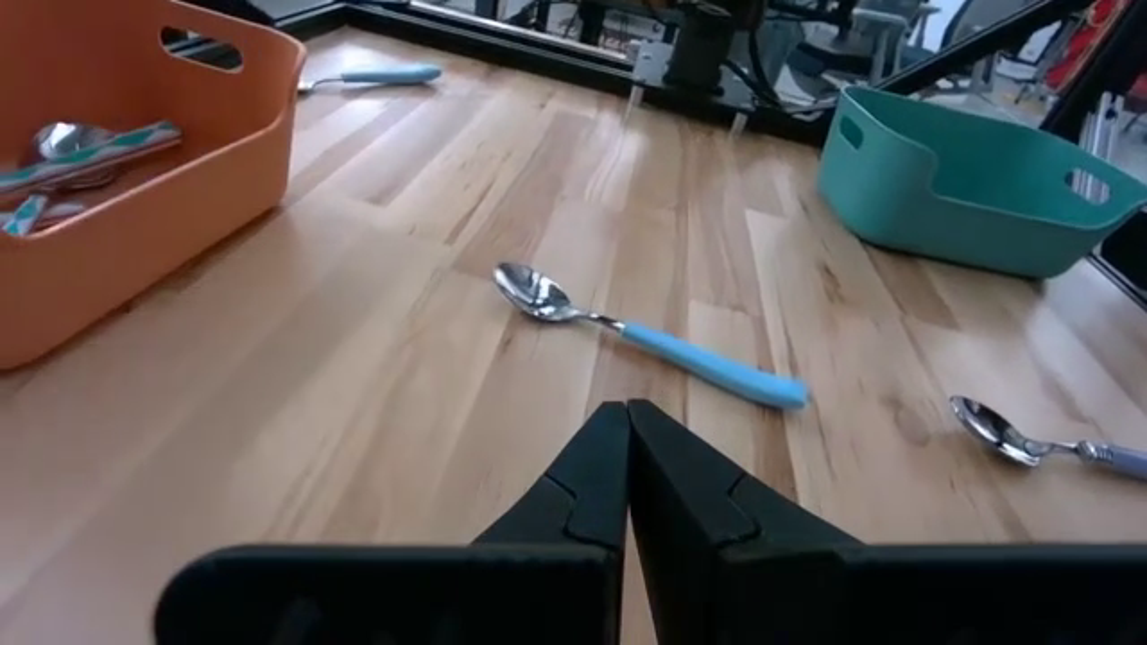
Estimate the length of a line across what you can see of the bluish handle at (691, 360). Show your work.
Physical size ≈ 8.6 cm
Opposite edges: (623, 335), (805, 401)
Apparent size = √((805 − 623)² + (401 − 335)²) = 194 px
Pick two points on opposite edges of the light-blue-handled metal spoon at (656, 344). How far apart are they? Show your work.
Physical size ≈ 15.4 cm
Opposite edges: (494, 276), (801, 406)
Apparent size = √((801 − 494)² + (406 − 276)²) = 333 px
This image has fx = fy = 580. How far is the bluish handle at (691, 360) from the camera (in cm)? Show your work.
Depth = focal length × physical size / apparent size = 580 × 8.6 / 194 = 25.7 cm
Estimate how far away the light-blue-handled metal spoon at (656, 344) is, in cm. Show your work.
Depth = focal length × physical size / apparent size = 580 × 15.4 / 333 = 26.8 cm
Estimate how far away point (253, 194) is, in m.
0.279
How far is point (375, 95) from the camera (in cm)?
46.2
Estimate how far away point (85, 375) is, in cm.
20.1
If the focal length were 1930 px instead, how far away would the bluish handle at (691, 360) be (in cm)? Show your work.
Depth = focal length × physical size / apparent size = 1930 × 8.6 / 194 = 85.6 cm
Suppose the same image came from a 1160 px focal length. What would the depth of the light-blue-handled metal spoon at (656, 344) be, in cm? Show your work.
Depth = focal length × physical size / apparent size = 1160 × 15.4 / 333 = 53.6 cm
